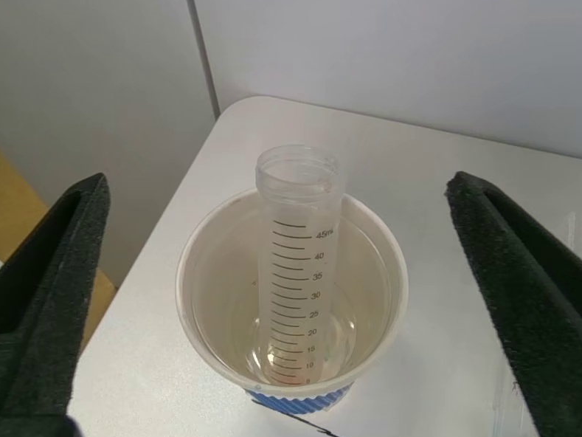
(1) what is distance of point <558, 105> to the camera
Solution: Approx. 28 cm
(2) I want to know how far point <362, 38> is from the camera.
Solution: Approx. 29 cm
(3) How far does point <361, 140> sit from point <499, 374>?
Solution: Approx. 16 cm
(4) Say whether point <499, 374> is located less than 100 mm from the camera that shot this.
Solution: No
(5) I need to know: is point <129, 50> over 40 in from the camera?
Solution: No
